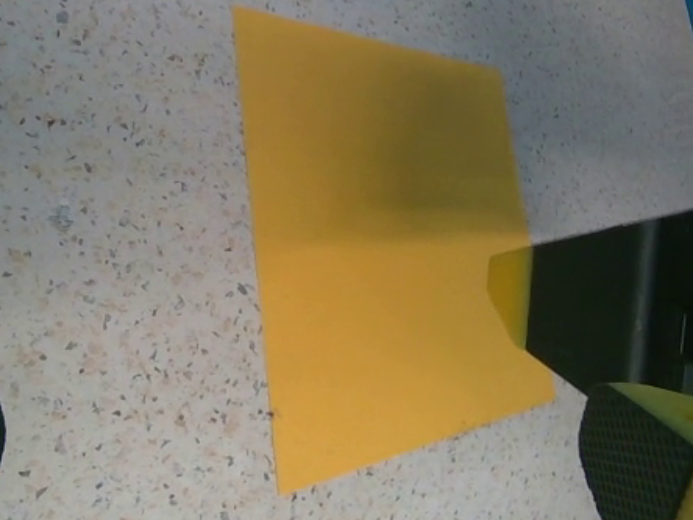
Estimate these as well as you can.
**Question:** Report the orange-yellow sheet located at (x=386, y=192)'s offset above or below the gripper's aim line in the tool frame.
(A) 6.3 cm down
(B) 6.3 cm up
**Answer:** (A)

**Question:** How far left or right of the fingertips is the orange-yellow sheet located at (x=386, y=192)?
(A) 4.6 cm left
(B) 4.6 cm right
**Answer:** (B)

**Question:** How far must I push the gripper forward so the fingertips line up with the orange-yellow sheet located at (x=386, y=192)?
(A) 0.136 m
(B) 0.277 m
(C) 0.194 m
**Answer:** (C)

